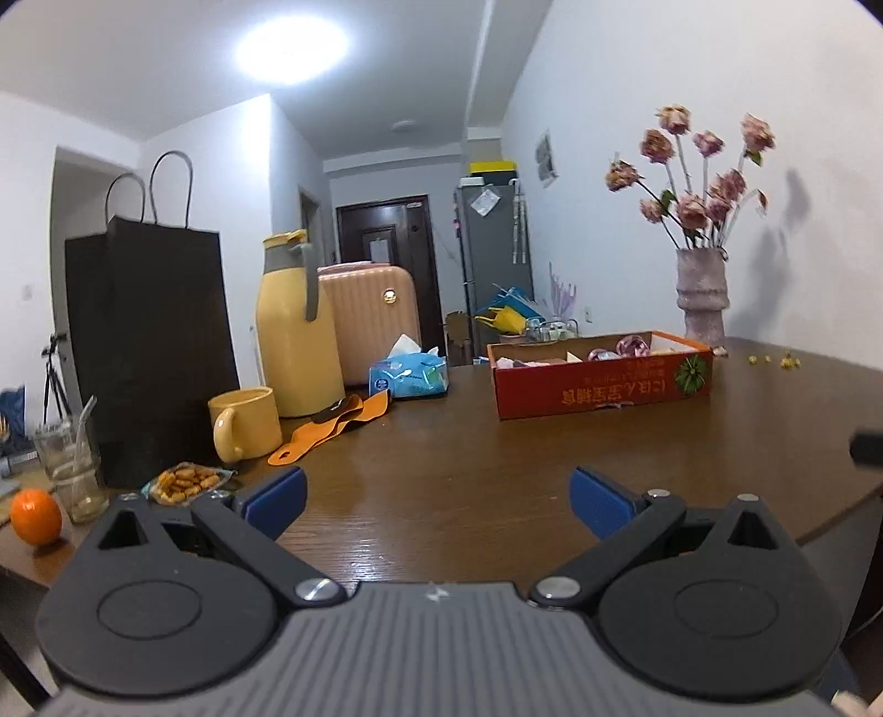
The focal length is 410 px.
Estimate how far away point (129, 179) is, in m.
2.596
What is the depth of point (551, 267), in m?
2.787
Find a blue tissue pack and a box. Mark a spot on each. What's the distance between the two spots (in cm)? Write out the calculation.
Blue tissue pack: pixel (409, 374), depth ≈ 70.1 cm
Box: pixel (679, 372), depth ≈ 50.9 cm
Offset in the image plane ≈ 38.7 cm
Depth offset = 70.1 − 50.9 = 19.2 cm
Straight-line distance = √(offset in the image plane² + depth offset²) = √(38.7² + 19.2²) = 43.2 cm
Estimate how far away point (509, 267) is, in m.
3.355
